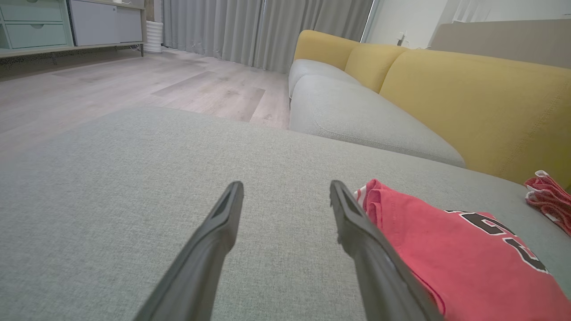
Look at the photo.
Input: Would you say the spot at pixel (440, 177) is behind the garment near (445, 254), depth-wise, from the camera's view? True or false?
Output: true
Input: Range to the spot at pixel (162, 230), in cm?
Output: The camera is separated from the spot at pixel (162, 230) by 19.6 cm.
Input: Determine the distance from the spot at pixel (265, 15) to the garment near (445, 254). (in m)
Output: A string stretched from the spot at pixel (265, 15) to the garment near (445, 254) would measure 3.797 m.
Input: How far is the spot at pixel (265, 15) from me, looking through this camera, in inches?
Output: The spot at pixel (265, 15) sits 123.9 in from the camera.
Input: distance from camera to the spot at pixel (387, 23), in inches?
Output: The distance from the camera to the spot at pixel (387, 23) is 96.5 in.
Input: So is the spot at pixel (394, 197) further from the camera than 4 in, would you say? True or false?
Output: true
